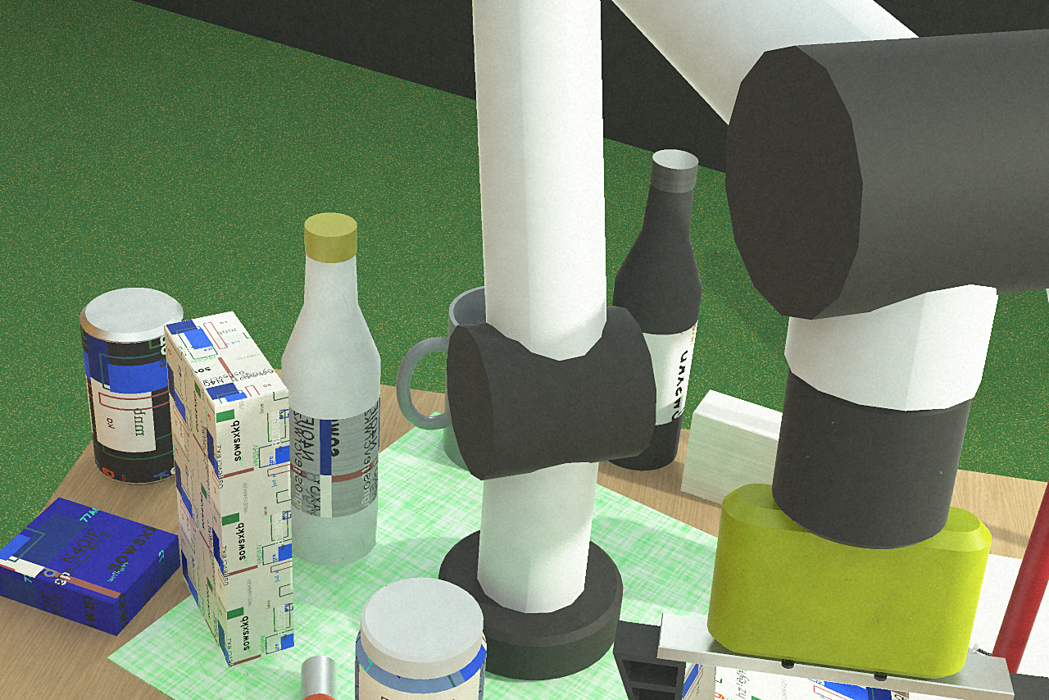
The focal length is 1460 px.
The estimated depth of the jar @ (420, 643) from the camera is 0.705 m.
The camera sees the can @ (129, 383) at a depth of 0.944 m.
The camera depth at the bottle @ (664, 297) is 0.971 m.
Pixel (330, 279) is at a depth of 0.840 m.
Between pixel (952, 675) and pixel (357, 84), the nearer to the camera turns out to be pixel (952, 675).
Pixel (787, 119) sits 0.453 m from the camera.
Measured from the camera, pixel (870, 342) is 0.465 m away.
